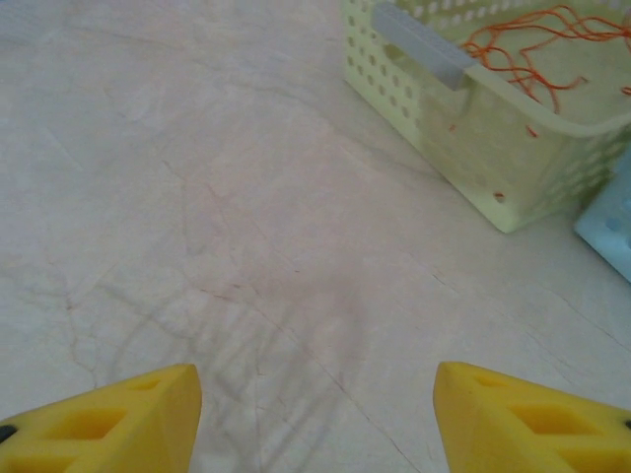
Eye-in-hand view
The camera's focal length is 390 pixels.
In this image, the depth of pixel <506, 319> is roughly 20 cm.
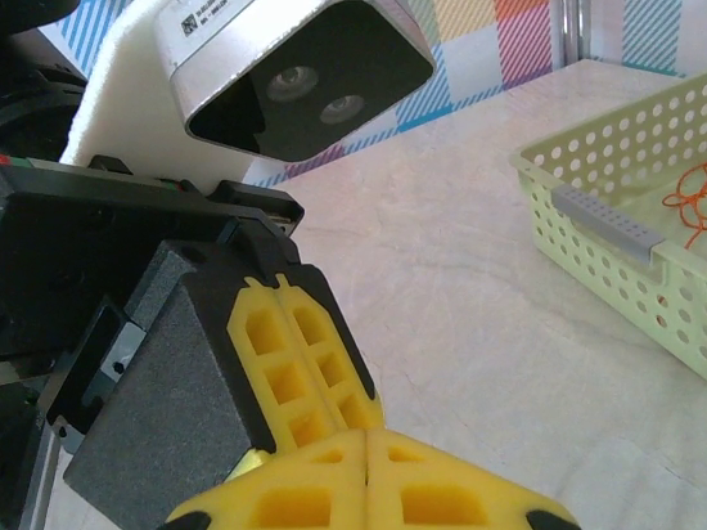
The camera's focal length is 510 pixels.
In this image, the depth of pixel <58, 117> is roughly 13 cm.
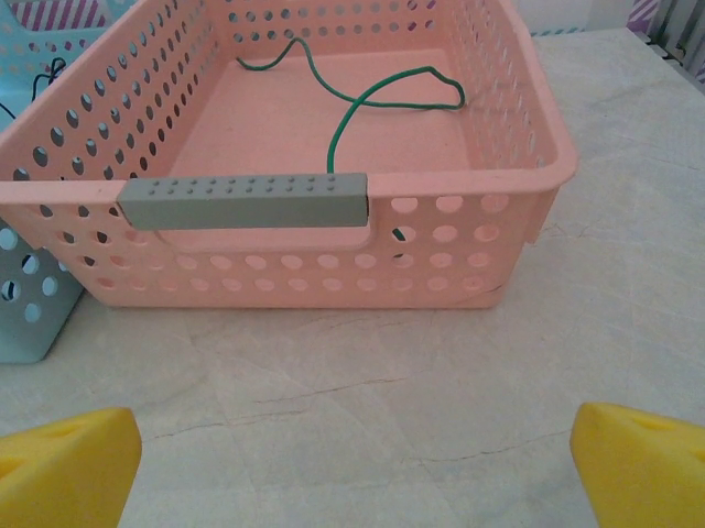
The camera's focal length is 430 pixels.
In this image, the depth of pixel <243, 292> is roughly 19 cm.
